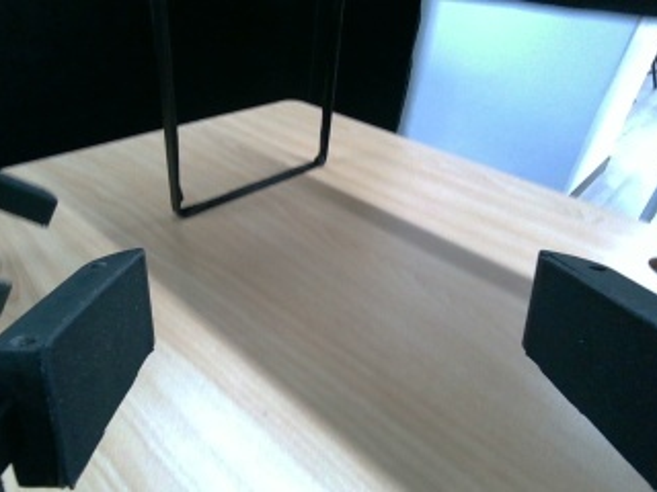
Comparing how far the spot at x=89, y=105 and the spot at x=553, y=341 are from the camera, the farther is the spot at x=89, y=105.
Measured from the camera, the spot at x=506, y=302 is 35 cm away.
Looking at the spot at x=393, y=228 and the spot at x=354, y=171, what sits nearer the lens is the spot at x=393, y=228.
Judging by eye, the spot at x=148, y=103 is 123 cm from the camera.
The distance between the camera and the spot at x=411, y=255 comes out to 38 cm.
